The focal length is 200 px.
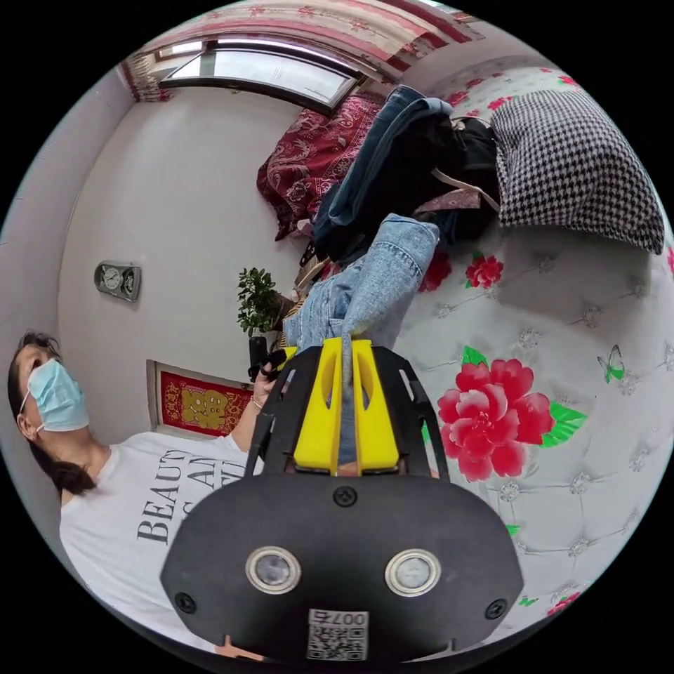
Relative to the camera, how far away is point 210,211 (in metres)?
1.104

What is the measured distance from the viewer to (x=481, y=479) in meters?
0.227

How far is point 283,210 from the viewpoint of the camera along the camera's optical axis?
4.040 feet

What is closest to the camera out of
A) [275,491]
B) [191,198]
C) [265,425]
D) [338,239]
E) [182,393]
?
[275,491]

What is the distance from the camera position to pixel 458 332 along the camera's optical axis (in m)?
0.353

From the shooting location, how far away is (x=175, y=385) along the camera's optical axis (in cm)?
149.5

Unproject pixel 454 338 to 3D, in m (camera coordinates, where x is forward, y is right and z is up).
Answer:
(0.359, 0.232, 0.013)

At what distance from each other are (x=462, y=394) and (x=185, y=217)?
1.863m

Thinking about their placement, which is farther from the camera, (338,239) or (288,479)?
(338,239)

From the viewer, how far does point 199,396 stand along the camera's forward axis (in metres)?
1.608

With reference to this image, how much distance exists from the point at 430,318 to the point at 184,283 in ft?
5.359

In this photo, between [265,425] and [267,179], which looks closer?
[265,425]

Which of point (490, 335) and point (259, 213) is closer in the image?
point (490, 335)

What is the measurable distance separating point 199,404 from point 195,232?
60.62 inches

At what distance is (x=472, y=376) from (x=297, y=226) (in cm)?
138.9

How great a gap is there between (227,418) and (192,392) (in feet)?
1.435

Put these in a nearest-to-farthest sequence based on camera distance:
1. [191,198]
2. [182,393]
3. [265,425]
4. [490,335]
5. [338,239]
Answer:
[265,425] → [490,335] → [338,239] → [191,198] → [182,393]

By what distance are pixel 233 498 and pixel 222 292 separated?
1.620m

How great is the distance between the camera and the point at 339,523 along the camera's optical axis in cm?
3.8

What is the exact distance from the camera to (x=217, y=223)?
3.804ft

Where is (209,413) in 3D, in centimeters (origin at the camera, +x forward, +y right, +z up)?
(167.7, -130.6, -69.7)

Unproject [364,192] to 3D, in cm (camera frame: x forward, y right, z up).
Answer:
(36.1, 5.6, 33.5)

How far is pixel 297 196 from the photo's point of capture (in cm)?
101.0
